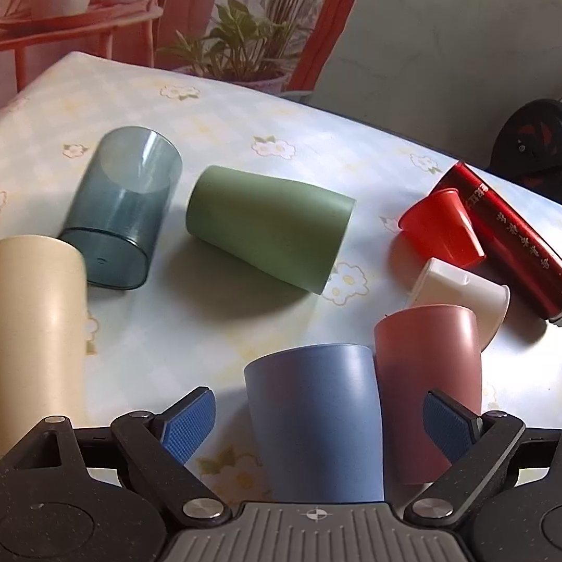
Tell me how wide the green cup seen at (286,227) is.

Approximately 2.4 inches.

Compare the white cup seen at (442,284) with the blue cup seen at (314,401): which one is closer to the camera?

The blue cup.

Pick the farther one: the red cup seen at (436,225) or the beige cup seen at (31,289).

The red cup.

